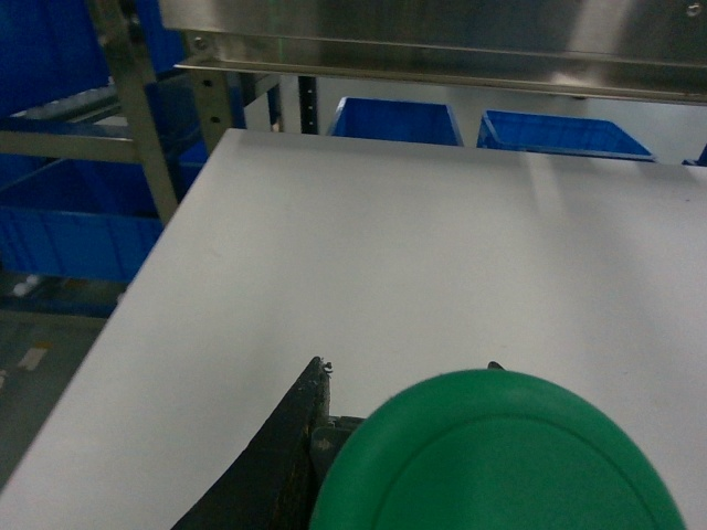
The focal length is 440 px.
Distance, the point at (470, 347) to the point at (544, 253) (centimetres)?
13.0 centimetres or so.

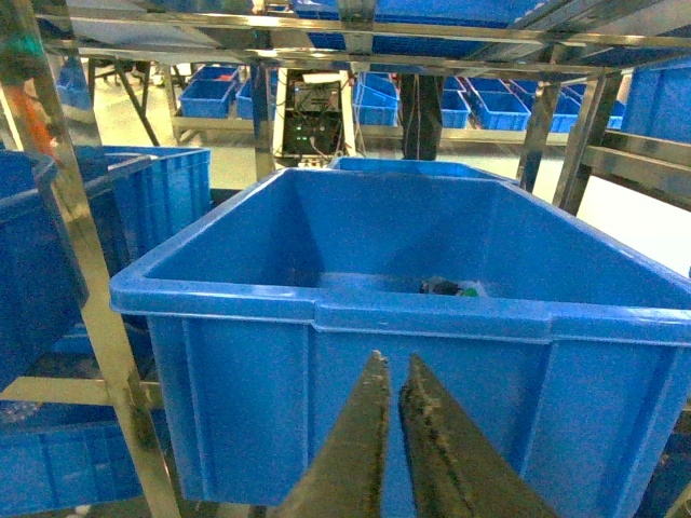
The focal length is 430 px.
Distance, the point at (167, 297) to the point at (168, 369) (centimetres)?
5.4 centimetres or so.

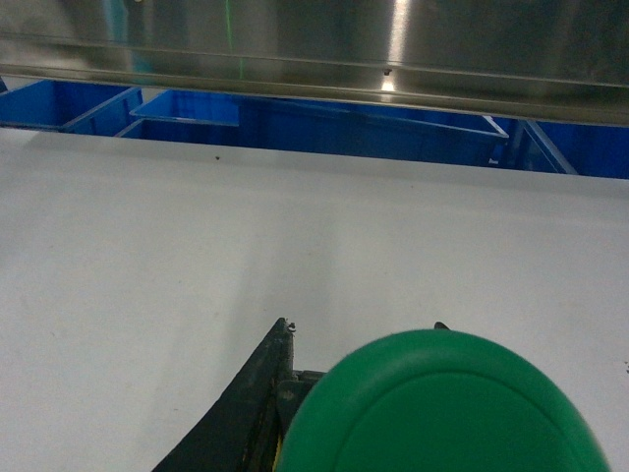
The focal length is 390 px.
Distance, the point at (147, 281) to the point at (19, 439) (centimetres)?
12.0 centimetres or so.

